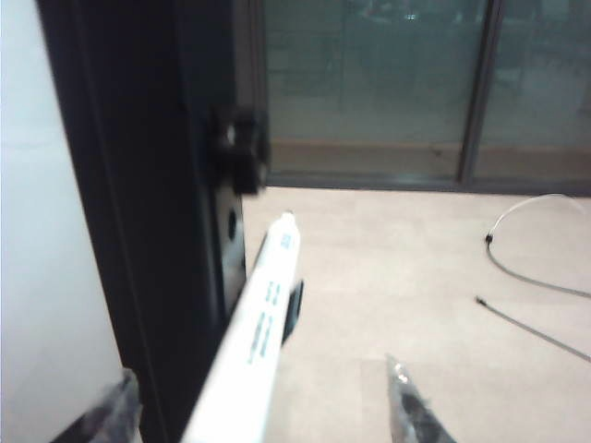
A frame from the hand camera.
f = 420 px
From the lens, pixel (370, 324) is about 1.38 meters away.
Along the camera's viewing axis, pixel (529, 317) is 1.44 meters out.
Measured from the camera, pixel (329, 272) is 1.64 meters away.
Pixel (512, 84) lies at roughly 2.02 meters from the camera.
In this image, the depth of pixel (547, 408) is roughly 1.11 meters.
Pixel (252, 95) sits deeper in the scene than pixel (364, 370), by 0.85 meters.
